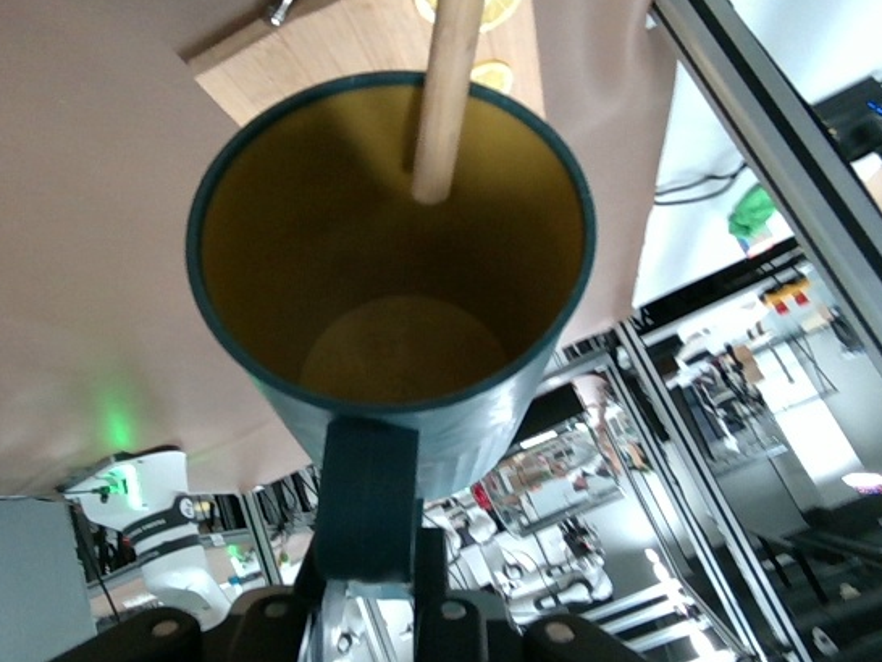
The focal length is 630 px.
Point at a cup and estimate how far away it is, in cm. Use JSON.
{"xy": [393, 323], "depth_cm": 19.4}
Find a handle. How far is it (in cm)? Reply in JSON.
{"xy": [436, 170], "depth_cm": 14.8}
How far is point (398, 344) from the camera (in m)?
0.191
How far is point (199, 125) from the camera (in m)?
0.474
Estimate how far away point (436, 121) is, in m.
0.135
